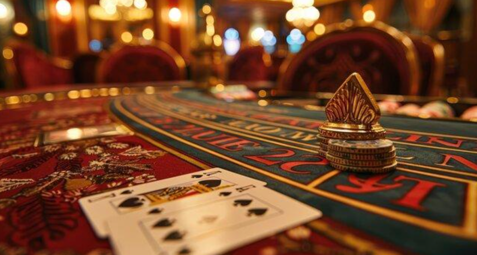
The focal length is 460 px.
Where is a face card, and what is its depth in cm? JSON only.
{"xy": [157, 194], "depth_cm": 21.4}
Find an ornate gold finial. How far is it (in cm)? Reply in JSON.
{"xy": [352, 112], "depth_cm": 24.6}
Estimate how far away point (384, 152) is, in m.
0.227
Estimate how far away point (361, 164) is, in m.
0.228
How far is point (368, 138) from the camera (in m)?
0.240
